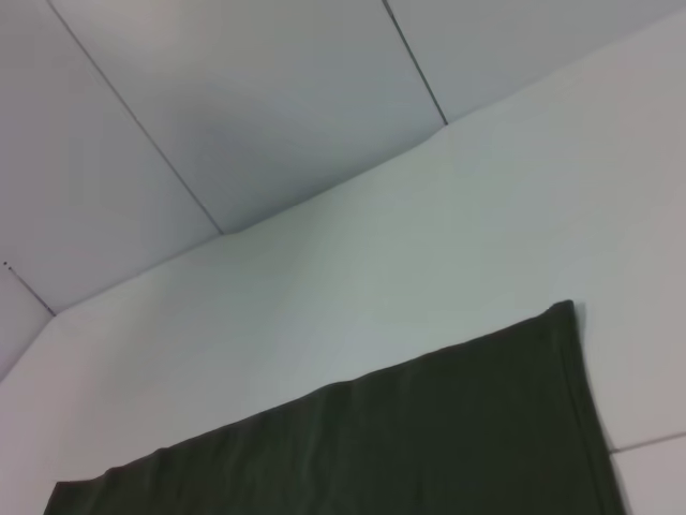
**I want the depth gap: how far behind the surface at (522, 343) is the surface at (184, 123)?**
17.7 in.

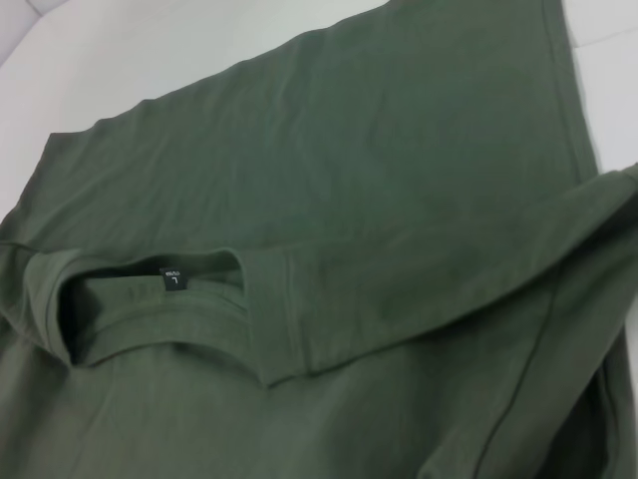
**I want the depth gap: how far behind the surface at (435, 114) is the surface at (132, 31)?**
16.7 in.

